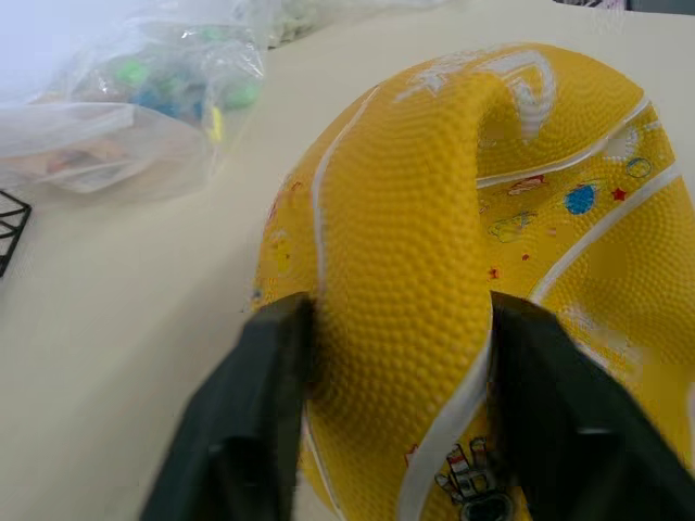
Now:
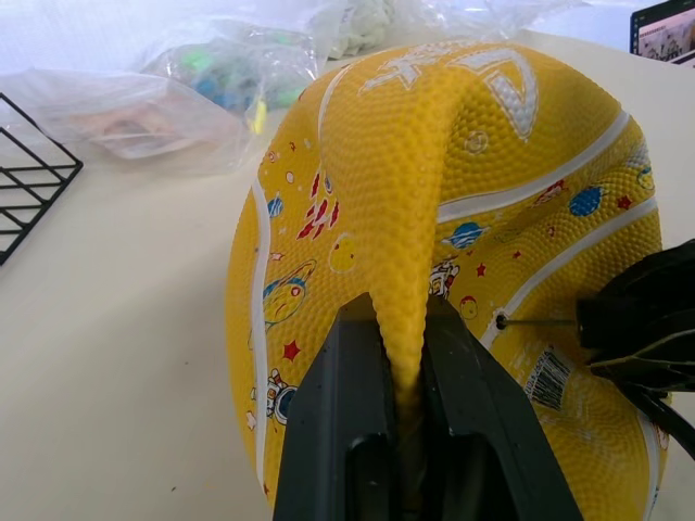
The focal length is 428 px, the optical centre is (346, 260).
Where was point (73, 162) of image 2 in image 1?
[20, 206]
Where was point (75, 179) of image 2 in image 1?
[27, 225]
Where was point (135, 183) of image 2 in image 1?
[99, 219]
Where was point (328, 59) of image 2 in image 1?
[268, 48]
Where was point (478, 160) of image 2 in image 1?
moved
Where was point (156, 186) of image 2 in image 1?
[124, 217]
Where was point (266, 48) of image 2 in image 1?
[204, 47]
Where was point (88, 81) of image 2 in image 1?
[26, 118]
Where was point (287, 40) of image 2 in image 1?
[223, 36]
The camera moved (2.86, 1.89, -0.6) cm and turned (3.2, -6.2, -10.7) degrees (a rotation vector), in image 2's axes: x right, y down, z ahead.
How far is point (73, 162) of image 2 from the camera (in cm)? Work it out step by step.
Match in image 1: (20, 206)
Lens distortion: small
Without the rotation = (20, 206) rotated by (-3.2, 6.2, 10.7) degrees = (102, 182)
Disparity in x = 102 − 73 = 29 px
Pixels from centre = 102 − 346 = -244 px
Depth = (focal length × move right − pixels from centre × move ahead) ÷ disparity = (428 × 2.86 − (-244) × (-0.6)) ÷ 29 = (1224.08 − 146.4) ÷ 29 = 1077.68 ÷ 29 = 37.2 cm
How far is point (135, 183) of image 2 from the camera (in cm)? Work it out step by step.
Match in image 1: (99, 219)
Lens distortion: small
Without the rotation = (99, 219) rotated by (-3.2, 6.2, 10.7) degrees = (167, 206)
Disparity in x = 167 − 135 = 32 px
Pixels from centre = 167 − 346 = -179 px
Depth = (focal length × move right − pixels from centre × move ahead) ÷ disparity = (428 × 2.86 − (-179) × (-0.6)) ÷ 32 = (1224.08 − 107.4) ÷ 32 = 1116.68 ÷ 32 = 34.9 cm
